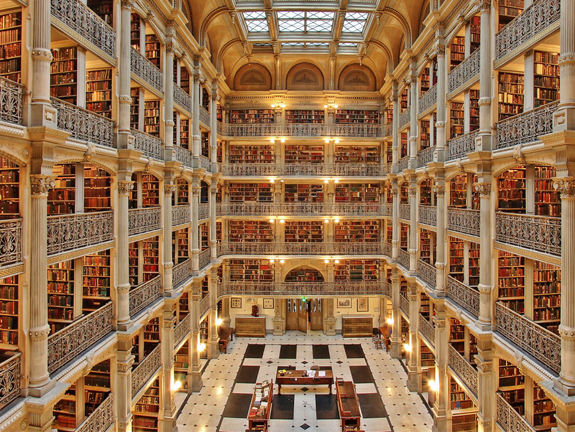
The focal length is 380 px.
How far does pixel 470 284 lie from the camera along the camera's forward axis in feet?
27.9

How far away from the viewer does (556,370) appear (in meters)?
5.27

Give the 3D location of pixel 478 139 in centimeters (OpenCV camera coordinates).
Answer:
(363, -145, 714)

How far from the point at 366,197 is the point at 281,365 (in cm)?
752

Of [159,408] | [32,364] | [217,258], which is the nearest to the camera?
[32,364]

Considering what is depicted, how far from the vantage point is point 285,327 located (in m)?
16.6

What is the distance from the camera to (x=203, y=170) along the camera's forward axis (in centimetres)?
1158

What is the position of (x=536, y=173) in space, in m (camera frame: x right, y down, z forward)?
(4.51, -0.76, 6.76)

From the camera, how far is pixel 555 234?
17.6ft

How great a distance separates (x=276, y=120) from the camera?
16.2 meters

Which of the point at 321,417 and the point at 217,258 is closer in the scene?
the point at 321,417

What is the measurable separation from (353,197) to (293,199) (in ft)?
8.44

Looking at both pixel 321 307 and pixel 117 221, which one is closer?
pixel 117 221

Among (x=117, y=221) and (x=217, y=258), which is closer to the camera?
(x=117, y=221)

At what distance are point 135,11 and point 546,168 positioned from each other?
846cm

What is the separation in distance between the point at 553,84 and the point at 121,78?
7.80 metres

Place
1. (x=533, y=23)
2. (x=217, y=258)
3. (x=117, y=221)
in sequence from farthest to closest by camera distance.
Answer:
(x=217, y=258) → (x=117, y=221) → (x=533, y=23)

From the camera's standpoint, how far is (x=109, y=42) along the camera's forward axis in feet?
22.9

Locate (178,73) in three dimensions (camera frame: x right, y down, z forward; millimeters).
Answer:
(-2921, -3802, 10311)

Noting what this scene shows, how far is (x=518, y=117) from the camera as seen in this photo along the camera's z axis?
623cm

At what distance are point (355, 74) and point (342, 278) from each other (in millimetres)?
8793

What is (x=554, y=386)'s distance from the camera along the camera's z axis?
5007 mm

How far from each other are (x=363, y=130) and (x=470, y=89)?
25.1ft
